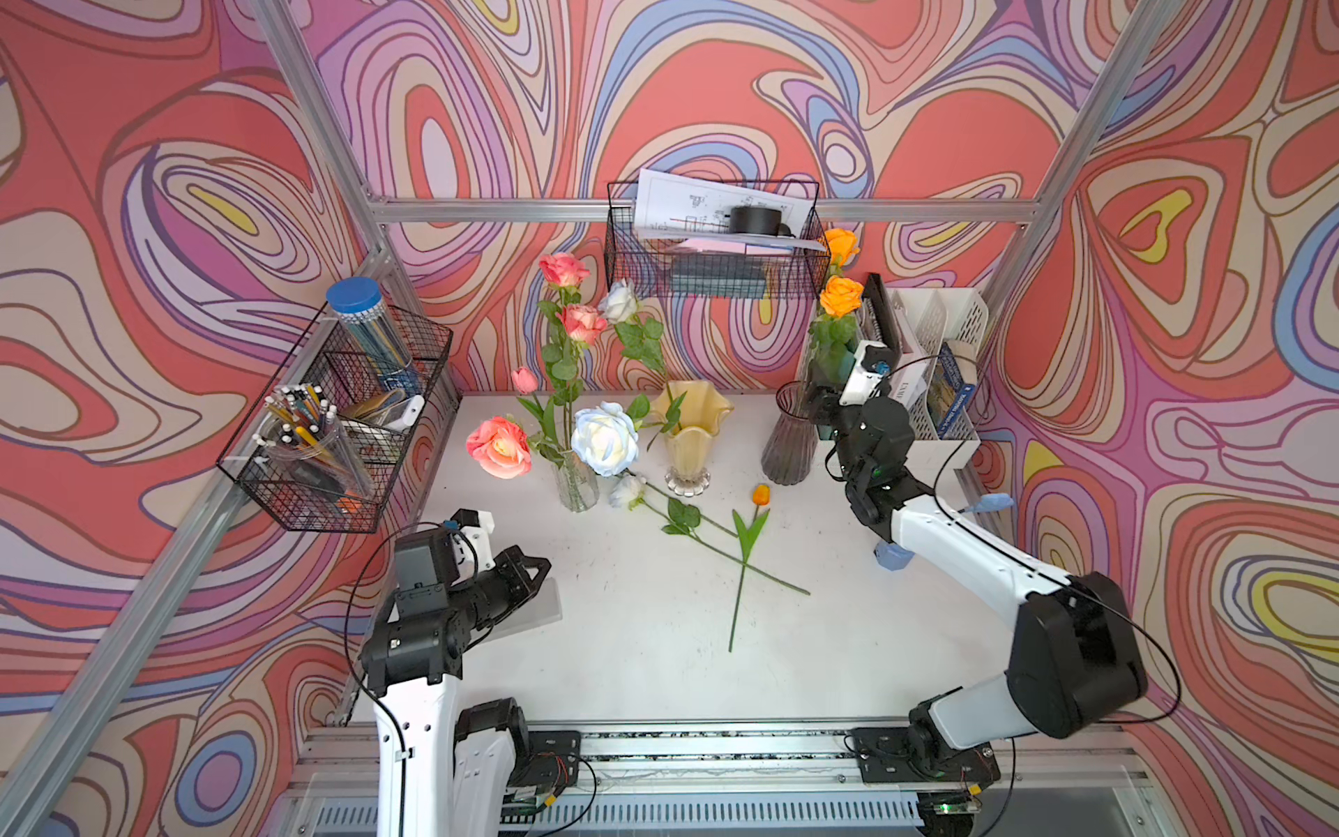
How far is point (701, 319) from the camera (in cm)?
111.9
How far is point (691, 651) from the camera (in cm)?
85.1
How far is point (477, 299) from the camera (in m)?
1.074
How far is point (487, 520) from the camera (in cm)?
68.2
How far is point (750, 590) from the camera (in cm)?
91.8
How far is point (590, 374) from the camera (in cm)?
122.2
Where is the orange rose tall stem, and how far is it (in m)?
(841, 254), 0.870 m
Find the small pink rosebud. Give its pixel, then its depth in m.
(526, 381), 0.821 m
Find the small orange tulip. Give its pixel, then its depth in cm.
(761, 494), 102.5 cm
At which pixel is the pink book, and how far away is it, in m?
(910, 372), 0.912 m
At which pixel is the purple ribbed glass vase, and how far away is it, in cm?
(790, 445), 109.3 cm
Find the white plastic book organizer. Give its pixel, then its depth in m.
(938, 335), 1.029 m
